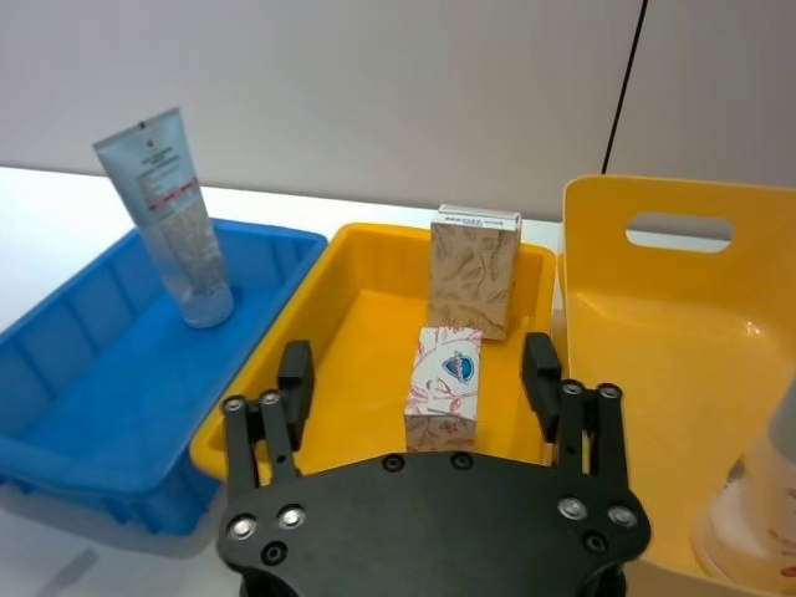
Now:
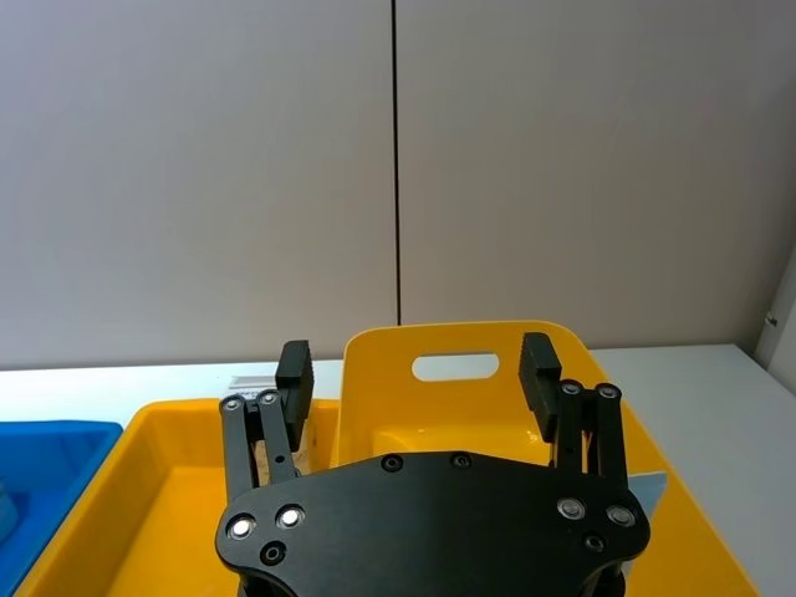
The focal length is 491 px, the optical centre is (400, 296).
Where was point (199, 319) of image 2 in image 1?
[389, 157]
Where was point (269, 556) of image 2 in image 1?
on the gripper
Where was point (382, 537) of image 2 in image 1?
on the gripper
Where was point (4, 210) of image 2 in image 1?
[228, 23]
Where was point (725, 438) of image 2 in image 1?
out of view
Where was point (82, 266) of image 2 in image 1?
[289, 89]
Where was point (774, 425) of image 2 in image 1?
out of view
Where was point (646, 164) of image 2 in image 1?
out of view
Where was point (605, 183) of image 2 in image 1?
out of view
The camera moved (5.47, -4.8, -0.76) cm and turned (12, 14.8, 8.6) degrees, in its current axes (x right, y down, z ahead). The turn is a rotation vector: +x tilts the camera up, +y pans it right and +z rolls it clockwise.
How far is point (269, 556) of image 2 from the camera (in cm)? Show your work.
Match in image 1: it moves with the camera, so can't triangulate
Depth by eye ≈ 10.2 cm
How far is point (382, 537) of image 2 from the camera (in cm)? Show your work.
Match in image 1: it moves with the camera, so can't triangulate
Depth by eye ≈ 10.4 cm
